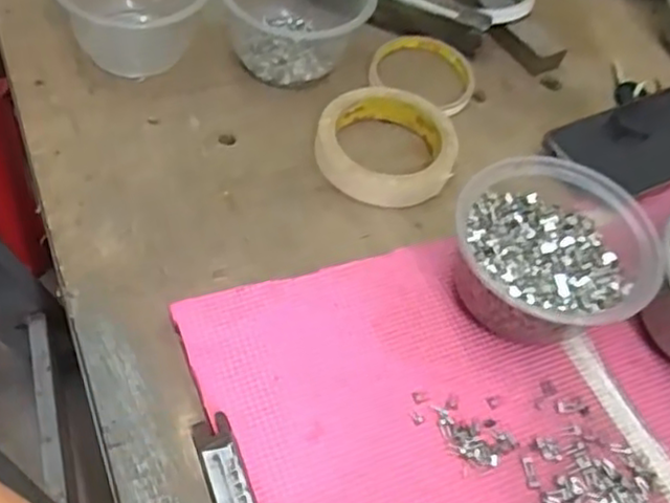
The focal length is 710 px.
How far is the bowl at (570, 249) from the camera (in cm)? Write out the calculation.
Edges: (453, 259), (664, 259)
Actual size ~ 12.7 cm
Size in the image = 664 - 453 = 211 px
Depth = focal length * actual size / size in the image = 710 * 12.7 / 211 = 42.7 cm
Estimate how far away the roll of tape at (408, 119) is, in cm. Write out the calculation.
Edges: (314, 147), (458, 147)
Actual size ~ 10.4 cm
Size in the image = 458 - 314 = 144 px
Depth = focal length * actual size / size in the image = 710 * 10.4 / 144 = 51.3 cm
